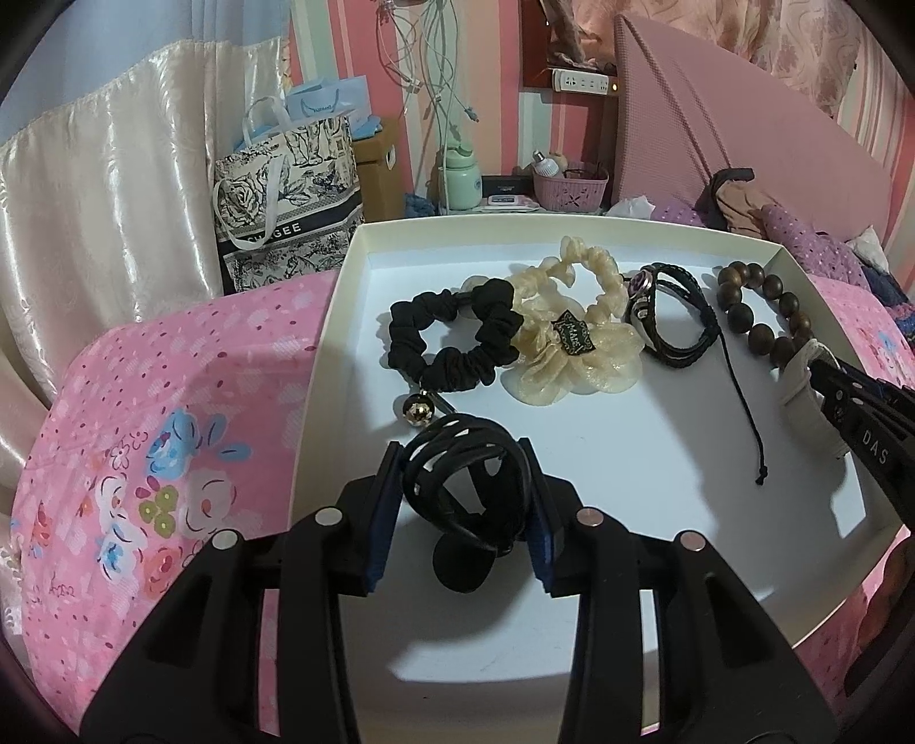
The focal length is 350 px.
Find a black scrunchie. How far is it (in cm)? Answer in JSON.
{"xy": [456, 370], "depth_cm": 14.6}
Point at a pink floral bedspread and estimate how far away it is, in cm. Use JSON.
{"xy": [172, 427], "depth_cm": 13.1}
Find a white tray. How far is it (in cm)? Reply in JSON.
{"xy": [443, 665], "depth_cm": 9.1}
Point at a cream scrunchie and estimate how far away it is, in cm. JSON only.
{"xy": [544, 373], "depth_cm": 14.7}
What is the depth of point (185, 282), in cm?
33.0
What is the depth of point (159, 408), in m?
0.150
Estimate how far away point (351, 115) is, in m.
0.565
